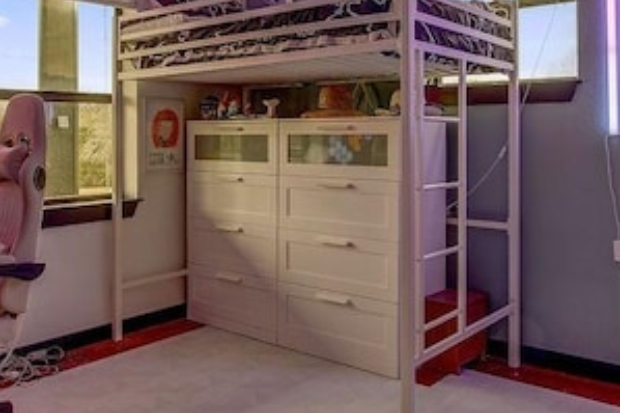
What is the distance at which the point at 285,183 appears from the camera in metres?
3.50

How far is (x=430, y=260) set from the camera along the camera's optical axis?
337 cm

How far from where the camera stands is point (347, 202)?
3.26 m

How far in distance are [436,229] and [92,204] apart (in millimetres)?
1875

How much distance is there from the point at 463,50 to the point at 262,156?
1339 mm

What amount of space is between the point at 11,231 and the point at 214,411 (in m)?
1.08

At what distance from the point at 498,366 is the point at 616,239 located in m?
0.86

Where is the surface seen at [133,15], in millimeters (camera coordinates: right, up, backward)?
(-969, 1058, -3546)

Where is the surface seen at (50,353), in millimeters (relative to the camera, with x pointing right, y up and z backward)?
(-1301, -720, -3509)

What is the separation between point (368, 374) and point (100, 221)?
1.70 metres

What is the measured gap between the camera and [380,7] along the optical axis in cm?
251

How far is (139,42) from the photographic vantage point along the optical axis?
354cm

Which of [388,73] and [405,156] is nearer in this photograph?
[405,156]

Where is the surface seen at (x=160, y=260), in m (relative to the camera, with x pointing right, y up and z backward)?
(-0.89, -0.30, -4.06)

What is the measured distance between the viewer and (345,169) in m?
3.23

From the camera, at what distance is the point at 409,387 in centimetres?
249

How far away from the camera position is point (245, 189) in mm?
3715

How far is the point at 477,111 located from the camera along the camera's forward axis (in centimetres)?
336

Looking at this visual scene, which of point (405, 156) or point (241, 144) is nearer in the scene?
point (405, 156)

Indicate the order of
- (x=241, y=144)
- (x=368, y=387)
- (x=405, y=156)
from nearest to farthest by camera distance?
(x=405, y=156) → (x=368, y=387) → (x=241, y=144)

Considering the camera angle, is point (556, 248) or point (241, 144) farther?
point (241, 144)

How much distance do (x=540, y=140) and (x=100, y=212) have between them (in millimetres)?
2391

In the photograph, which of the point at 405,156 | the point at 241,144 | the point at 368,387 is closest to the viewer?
the point at 405,156
